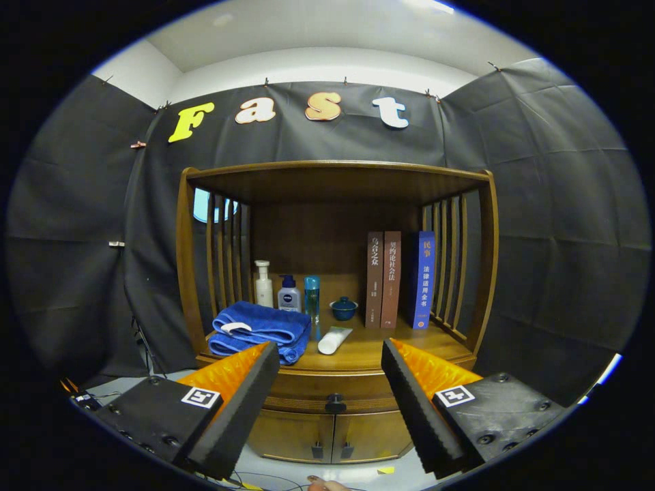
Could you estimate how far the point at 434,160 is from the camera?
1.18 m

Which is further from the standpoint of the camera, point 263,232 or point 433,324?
point 263,232

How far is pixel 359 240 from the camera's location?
67.5 centimetres

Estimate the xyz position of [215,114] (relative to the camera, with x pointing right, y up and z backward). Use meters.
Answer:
(-0.786, 1.061, -1.155)

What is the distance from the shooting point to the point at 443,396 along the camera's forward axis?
56 millimetres

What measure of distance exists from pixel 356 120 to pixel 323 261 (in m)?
1.11

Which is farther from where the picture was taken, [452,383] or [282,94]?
[282,94]

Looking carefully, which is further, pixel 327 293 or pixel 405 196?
pixel 327 293

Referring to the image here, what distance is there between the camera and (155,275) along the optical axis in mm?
995

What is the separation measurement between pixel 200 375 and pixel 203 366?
0.35 meters

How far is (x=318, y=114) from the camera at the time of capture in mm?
1197

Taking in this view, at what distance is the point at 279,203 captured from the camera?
0.68m

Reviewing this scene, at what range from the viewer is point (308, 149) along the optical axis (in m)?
1.16

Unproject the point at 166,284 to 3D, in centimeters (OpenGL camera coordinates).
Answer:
(-93.9, -25.0, -103.9)

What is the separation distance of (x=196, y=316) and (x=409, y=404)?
405 mm

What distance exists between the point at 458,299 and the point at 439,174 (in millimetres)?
296

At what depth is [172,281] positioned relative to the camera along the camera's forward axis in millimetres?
1053

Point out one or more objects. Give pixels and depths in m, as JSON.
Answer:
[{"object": "little dark teal lidded cup", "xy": [344, 308], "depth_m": 0.549}, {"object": "folded blue towel", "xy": [260, 331], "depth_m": 0.372}, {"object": "countertop", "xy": [366, 351], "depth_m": 0.388}, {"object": "cabinet", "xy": [336, 408], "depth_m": 0.279}, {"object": "white tube", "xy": [333, 339], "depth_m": 0.388}, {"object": "slim teal bottle", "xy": [312, 299], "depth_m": 0.552}]
